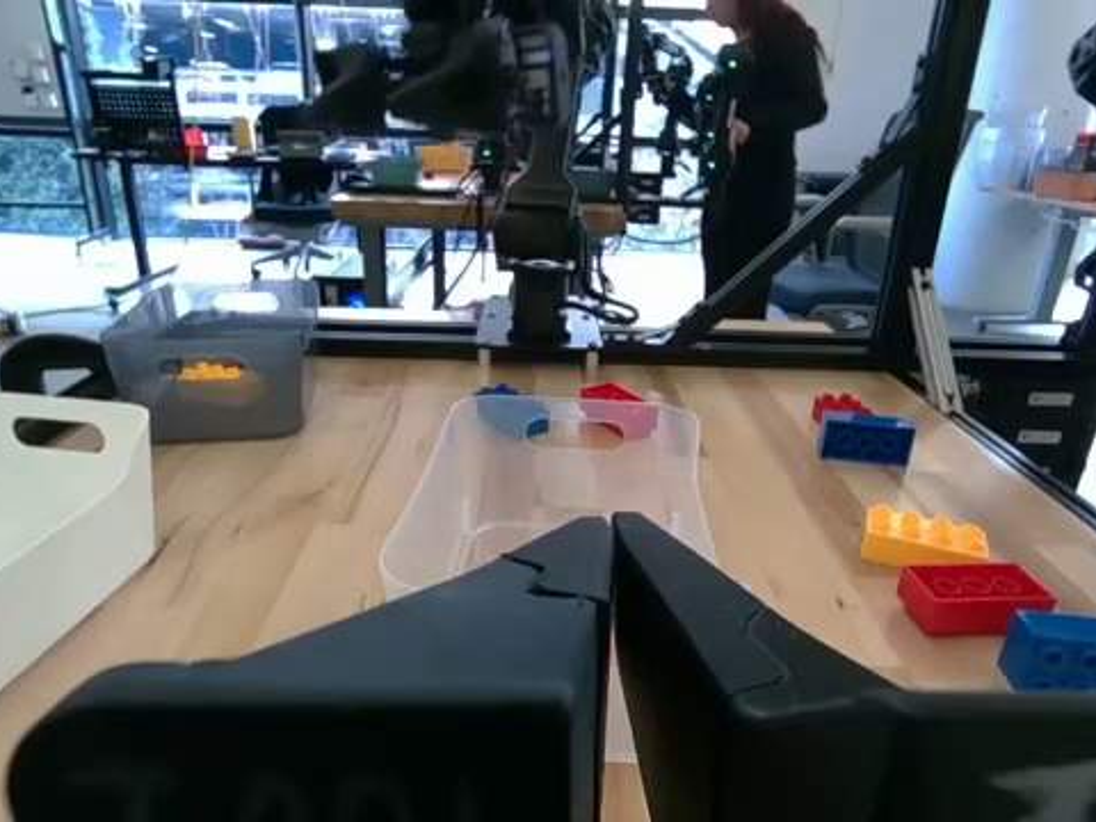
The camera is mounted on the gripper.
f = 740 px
[request] Please work out how wide the red block at (960, 597) is. Measure in centimeters. Round it. Say it as you would aloud.
[reply] Four centimetres
[request] what is distance of the blue block at (1067, 651) to the camera
Measure in centimeters. Round it. Say it as you would aloud.
[reply] Thirty-three centimetres
[request] depth of the red block at (960, 597)
Measure in centimeters. Round it. Say it as you would aloud.
[reply] Thirty-seven centimetres
